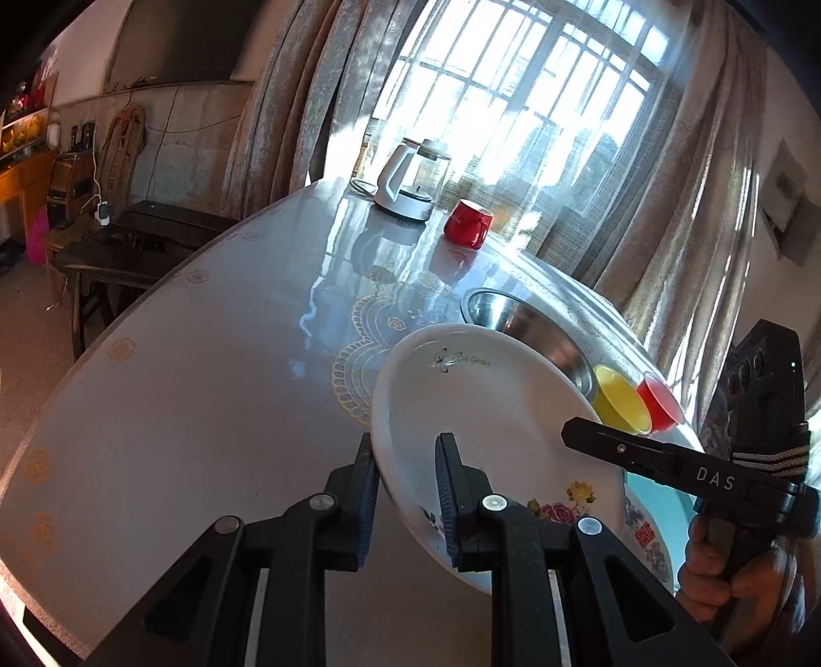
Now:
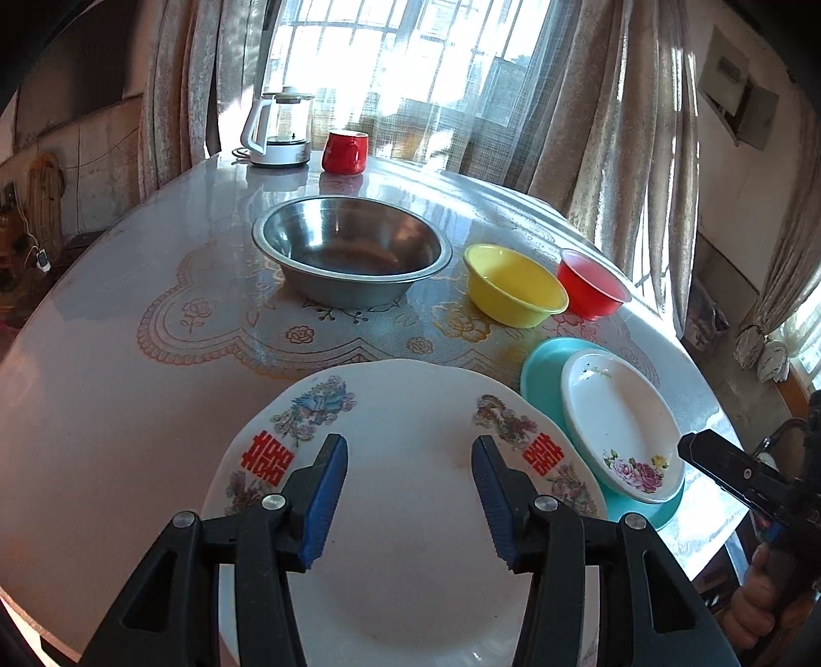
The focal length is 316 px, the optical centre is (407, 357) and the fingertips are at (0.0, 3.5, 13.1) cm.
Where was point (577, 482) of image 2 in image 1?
[659, 552]
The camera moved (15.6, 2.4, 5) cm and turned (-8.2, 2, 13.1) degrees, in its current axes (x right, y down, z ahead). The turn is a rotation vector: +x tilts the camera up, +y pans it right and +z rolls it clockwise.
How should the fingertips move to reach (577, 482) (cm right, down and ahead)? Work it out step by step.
Match in image 1: (659, 552)
Lens distortion: too large to triangulate
Depth ≈ 15.1 cm
Right of the camera ≈ 9.7 cm
Down from the camera ≈ 7.1 cm
From the fingertips = (right, down, depth) - fingertips = (9.7, 7.1, 15.1) - (0.0, 3.5, 13.1) = (9.7, 3.6, 2.0) cm
Between the fingers? no
